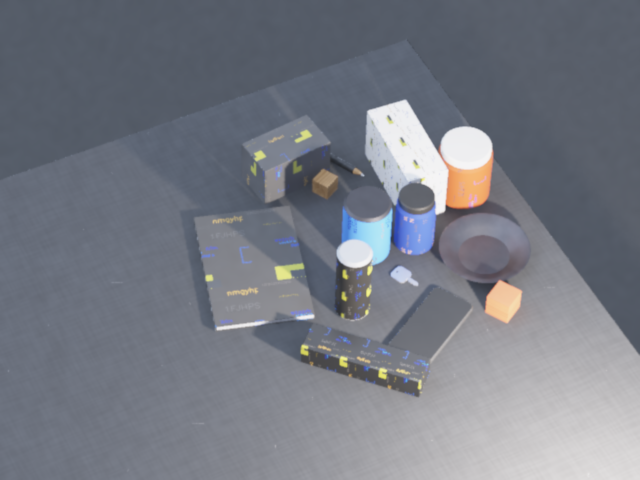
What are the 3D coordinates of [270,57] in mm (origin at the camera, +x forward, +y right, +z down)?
(4988, -101, -372)

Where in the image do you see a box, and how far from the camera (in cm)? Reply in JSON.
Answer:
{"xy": [365, 360], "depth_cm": 360.5}

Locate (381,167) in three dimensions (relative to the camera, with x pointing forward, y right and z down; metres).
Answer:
(3.864, 0.097, -0.115)

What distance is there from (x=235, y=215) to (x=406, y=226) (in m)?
0.278

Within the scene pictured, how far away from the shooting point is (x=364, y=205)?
3.708 m

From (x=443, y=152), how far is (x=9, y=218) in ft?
2.247

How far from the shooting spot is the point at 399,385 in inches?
141.93

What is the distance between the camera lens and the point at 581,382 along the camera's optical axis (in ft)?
11.927

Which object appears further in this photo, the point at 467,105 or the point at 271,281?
the point at 467,105

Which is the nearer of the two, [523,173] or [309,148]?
[309,148]

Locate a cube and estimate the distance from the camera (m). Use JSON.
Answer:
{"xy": [503, 301], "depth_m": 3.684}

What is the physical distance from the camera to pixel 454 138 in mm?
3803

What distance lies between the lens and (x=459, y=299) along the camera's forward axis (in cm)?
372.3

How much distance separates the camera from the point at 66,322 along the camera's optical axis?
3689 mm

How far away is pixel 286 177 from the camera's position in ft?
12.578

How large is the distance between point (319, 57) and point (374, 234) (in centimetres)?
133.0

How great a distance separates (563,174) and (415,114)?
2.870ft

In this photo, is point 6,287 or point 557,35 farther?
point 557,35

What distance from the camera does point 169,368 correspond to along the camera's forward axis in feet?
11.931
